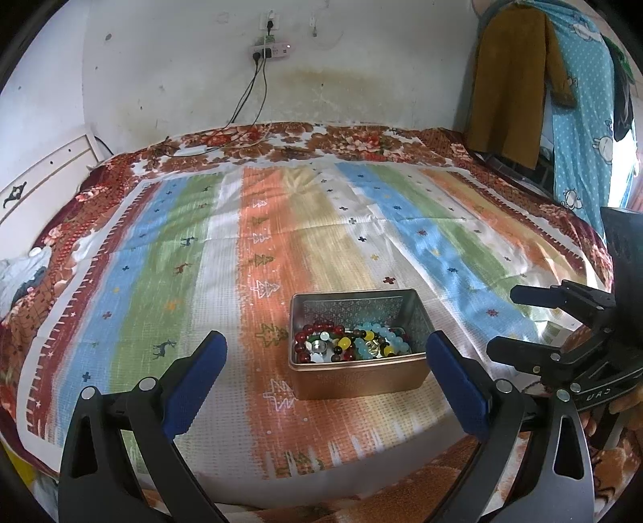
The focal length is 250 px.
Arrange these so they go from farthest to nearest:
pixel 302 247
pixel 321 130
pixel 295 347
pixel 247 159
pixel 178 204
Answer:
pixel 321 130, pixel 247 159, pixel 178 204, pixel 302 247, pixel 295 347

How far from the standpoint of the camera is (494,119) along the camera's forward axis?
903mm

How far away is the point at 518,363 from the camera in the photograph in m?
0.105

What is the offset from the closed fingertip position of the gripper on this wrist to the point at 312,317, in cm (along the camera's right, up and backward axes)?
(-1.6, -2.5, -15.4)

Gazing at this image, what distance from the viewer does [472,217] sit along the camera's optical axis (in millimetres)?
612

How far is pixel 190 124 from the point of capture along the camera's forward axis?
2.931 feet

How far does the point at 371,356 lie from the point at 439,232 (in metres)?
0.373

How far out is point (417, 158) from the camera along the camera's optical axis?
40.02 inches

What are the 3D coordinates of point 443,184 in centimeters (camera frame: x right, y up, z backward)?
(42.6, 29.4, -79.4)

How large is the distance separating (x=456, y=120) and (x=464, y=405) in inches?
64.81

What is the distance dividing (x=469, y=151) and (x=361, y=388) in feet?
4.347

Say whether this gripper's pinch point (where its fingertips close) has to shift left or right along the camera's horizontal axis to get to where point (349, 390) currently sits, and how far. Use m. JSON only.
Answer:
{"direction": "right", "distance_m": 0.023}

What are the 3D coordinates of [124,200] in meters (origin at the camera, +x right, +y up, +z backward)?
(-0.635, 0.206, -0.568)

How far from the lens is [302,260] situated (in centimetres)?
41.1

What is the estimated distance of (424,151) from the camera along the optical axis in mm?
1037

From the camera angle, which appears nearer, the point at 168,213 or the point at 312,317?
the point at 312,317

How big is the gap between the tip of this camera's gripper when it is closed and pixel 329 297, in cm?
13.8

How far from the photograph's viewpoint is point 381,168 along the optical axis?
83.3 cm

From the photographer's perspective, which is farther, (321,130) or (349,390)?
(321,130)

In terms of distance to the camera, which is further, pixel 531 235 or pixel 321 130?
pixel 321 130

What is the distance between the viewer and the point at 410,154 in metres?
1.018

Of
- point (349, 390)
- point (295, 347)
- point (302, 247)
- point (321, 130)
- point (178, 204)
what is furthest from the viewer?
point (321, 130)

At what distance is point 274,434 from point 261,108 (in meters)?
1.195

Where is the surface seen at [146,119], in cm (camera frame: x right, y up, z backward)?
(-85.3, 69.4, -78.5)

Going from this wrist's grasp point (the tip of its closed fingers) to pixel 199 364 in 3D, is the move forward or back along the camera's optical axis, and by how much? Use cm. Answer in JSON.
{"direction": "back", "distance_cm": 4.8}

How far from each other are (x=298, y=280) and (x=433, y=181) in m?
0.684

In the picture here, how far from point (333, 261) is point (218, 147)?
814 mm
